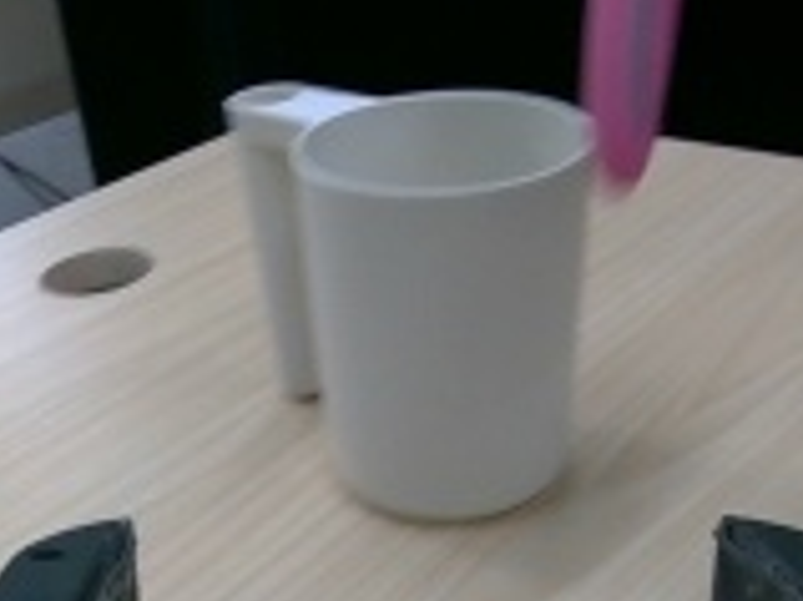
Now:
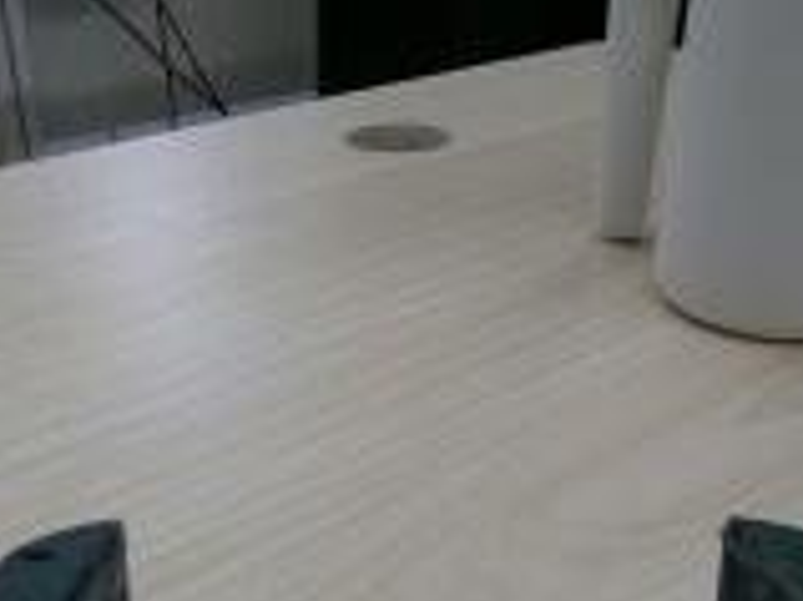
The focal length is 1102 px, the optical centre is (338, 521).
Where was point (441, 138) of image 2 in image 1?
[142, 266]
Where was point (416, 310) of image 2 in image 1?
hidden
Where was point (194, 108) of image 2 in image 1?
out of view
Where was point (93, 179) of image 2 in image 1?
out of view
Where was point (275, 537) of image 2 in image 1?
out of view
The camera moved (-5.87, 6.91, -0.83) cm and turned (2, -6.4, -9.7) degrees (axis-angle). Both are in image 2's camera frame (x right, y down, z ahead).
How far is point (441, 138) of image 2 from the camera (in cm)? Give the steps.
Match in image 1: (142, 266)
Lens distortion: small
Corrected for the turn = (142, 266) rotated by (-2, 6.4, 9.7) degrees = (309, 290)
Shift in y = 290 - 138 = 152 px
Pixels from centre = 290 - 521 = -231 px
Depth = (focal length * move down - pixels from centre * move ahead) / shift = (1102 * 6.91 - (-231) * (-0.83)) / 152 = (7614.82 - 191.73) / 152 = 7423.09 / 152 = 48.8 cm
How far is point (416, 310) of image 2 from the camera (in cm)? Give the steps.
Match in image 1: hidden, so can't triangulate
Depth: about 32.9 cm
